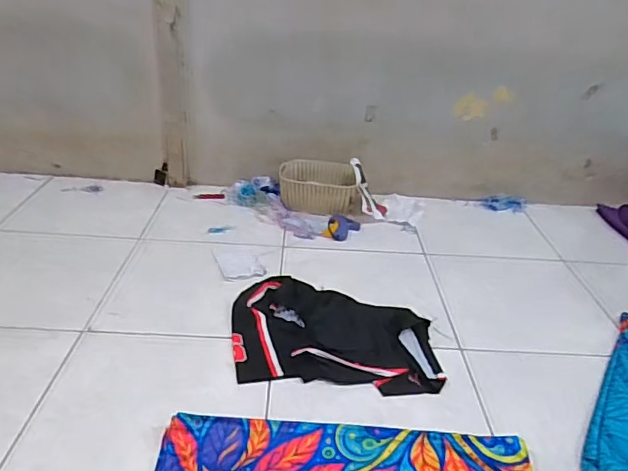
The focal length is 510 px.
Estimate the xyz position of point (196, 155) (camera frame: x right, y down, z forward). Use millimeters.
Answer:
(-402, -275, 1750)

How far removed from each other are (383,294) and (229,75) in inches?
36.75

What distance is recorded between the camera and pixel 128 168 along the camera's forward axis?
196.2 centimetres

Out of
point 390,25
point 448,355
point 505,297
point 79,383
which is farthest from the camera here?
point 390,25

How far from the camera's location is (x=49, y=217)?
153.1 cm

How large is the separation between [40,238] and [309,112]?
926 mm

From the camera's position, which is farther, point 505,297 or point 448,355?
point 505,297

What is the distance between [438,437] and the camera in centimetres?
86.2

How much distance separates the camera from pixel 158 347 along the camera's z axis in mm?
1045

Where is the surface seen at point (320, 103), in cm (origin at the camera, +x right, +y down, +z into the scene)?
(2.1, -45.0, 173.7)

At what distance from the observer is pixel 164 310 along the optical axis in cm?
116.2

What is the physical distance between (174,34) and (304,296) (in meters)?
0.984

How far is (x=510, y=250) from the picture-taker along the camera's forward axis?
4.811ft

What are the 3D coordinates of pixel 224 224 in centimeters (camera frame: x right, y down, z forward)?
(-27.1, -3.3, 154.0)

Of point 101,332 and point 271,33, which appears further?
point 271,33

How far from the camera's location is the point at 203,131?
5.701ft

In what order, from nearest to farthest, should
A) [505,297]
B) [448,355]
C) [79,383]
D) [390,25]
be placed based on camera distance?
1. [79,383]
2. [448,355]
3. [505,297]
4. [390,25]

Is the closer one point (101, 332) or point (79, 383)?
point (79, 383)

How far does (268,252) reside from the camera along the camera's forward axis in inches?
54.09

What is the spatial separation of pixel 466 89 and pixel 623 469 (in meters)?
1.269

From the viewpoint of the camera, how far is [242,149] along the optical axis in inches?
69.93

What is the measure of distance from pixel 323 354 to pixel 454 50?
115.4cm

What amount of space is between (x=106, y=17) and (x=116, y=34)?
0.059 metres
